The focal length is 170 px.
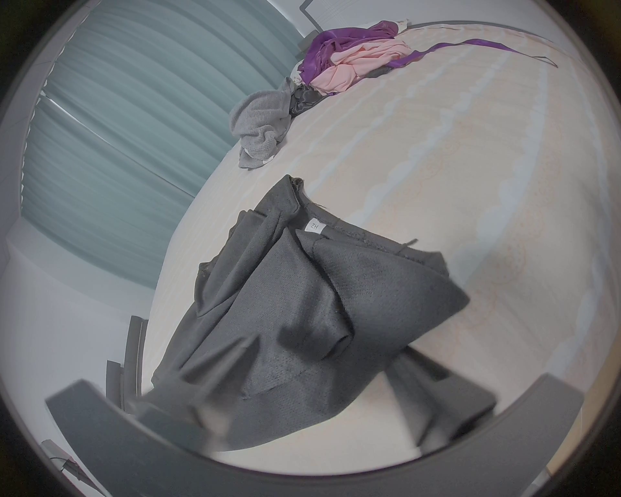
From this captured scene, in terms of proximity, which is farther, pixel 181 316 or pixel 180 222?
pixel 180 222

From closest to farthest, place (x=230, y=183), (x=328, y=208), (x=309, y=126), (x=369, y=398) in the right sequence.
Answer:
(x=369, y=398) < (x=328, y=208) < (x=309, y=126) < (x=230, y=183)

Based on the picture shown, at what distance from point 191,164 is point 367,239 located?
66.35 inches

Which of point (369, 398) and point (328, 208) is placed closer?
point (369, 398)

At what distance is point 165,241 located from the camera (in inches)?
60.06

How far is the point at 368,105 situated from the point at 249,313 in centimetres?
30.3

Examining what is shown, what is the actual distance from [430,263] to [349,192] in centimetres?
8.7

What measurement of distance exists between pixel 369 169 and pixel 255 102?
1.210 ft

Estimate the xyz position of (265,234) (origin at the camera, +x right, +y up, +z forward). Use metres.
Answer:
(-0.049, 0.016, 0.180)

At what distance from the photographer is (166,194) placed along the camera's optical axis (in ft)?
4.078

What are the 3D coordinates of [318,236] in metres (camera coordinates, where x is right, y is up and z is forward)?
(0.007, 0.011, 0.151)

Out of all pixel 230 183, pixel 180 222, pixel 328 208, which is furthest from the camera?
pixel 180 222

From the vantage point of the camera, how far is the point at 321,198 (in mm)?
161

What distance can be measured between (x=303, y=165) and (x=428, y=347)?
0.229m

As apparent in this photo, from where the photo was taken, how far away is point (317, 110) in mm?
292

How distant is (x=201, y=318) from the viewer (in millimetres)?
226

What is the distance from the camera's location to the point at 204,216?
1.563ft

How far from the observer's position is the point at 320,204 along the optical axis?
15.8cm

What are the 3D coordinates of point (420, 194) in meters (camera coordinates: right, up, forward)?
(0.075, 0.037, 0.099)

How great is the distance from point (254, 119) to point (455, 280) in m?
0.410

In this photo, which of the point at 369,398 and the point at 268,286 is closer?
the point at 369,398

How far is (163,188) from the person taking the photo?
119.2cm

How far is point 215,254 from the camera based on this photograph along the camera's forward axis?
27.5cm
